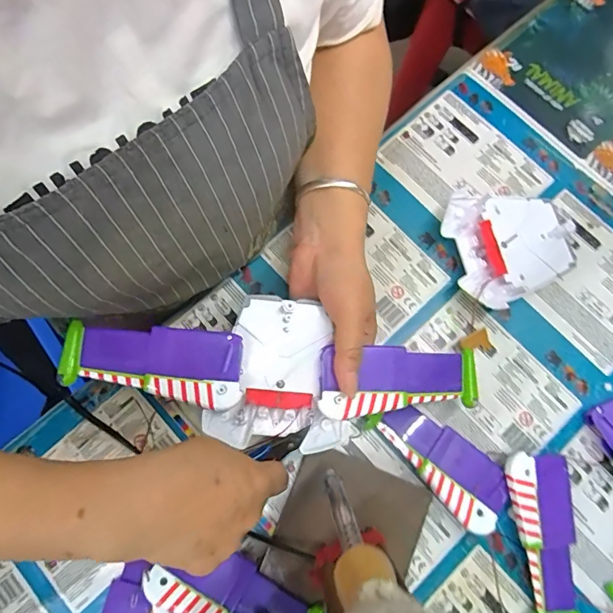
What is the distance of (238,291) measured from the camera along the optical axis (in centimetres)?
39.3

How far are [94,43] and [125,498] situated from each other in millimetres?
220

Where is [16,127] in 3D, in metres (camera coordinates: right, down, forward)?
(-0.129, -0.080, 0.200)

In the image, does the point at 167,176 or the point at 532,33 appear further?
the point at 532,33

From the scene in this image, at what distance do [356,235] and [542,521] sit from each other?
0.252 meters

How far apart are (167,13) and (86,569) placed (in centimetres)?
37.4

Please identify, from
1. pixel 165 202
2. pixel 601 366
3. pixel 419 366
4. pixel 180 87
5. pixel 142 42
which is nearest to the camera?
pixel 142 42

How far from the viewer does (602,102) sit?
43.7 cm

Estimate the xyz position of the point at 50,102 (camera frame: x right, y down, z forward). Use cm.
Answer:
(-11.5, -9.2, 20.2)

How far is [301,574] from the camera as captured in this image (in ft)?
1.064

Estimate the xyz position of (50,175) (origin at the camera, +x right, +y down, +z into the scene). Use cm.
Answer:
(-12.5, -6.4, 22.0)

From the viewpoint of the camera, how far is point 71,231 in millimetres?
234

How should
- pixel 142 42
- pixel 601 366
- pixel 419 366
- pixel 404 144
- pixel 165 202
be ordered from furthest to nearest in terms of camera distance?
pixel 404 144 → pixel 601 366 → pixel 419 366 → pixel 165 202 → pixel 142 42

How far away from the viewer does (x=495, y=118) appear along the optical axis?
43.3 centimetres

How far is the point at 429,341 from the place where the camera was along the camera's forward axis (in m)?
0.384

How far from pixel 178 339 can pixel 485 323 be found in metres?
0.254

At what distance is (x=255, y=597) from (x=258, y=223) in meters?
0.261

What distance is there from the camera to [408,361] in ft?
1.097

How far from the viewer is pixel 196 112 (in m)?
0.235

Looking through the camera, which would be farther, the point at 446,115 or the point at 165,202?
the point at 446,115

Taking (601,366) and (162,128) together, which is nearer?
(162,128)

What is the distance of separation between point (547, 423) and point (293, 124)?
0.305 metres

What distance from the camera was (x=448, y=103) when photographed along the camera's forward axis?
43.7 cm
